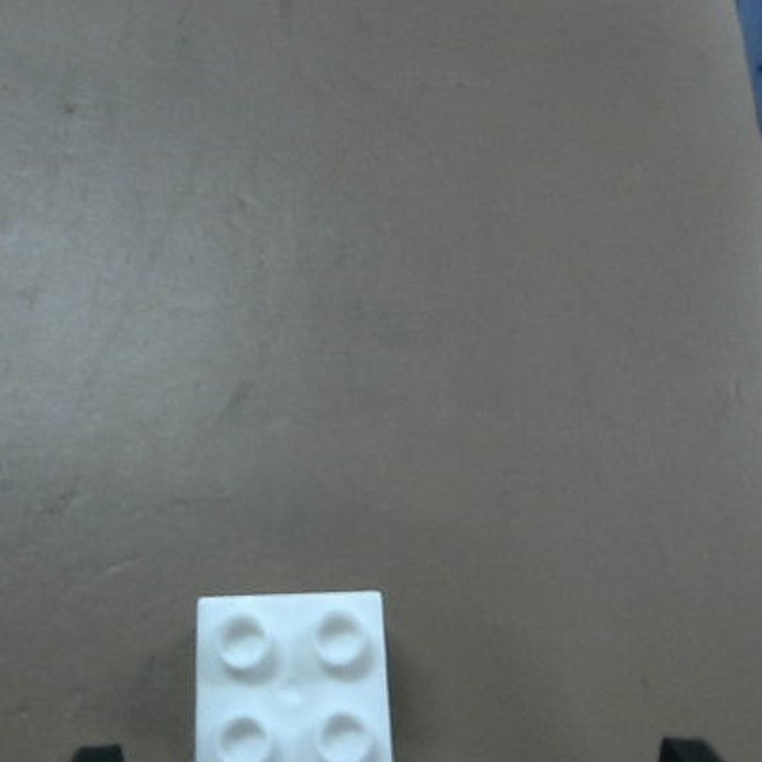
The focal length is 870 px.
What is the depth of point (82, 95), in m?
0.210
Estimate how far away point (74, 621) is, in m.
0.166
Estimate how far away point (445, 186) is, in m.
0.202
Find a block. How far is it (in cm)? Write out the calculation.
Position in the image: (290, 666)
Endpoints: (198, 697), (387, 691)
Apparent span = √((387 - 198)² + (697 - 691)²) = 189 px
Physical span ≈ 3.1 cm
Depth = focal length · physical span / apparent span = 870 · 3.1 / 189 = 14.3 cm
